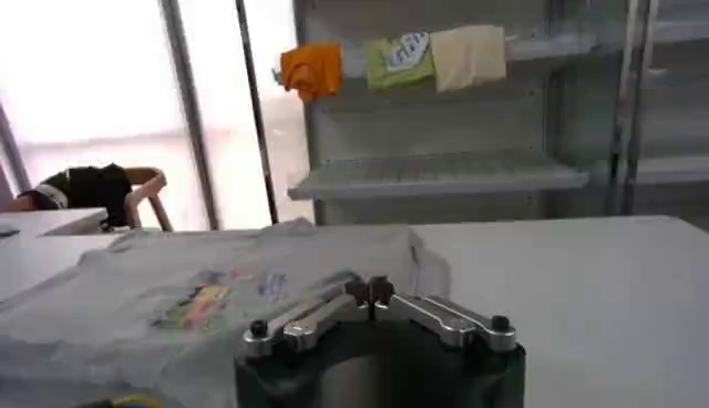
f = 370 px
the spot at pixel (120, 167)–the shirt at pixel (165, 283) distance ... 1.7 m
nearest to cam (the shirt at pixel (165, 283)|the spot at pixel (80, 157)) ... the shirt at pixel (165, 283)
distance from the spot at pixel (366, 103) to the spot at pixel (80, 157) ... 1.8 m
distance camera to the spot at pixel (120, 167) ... 1.8 m
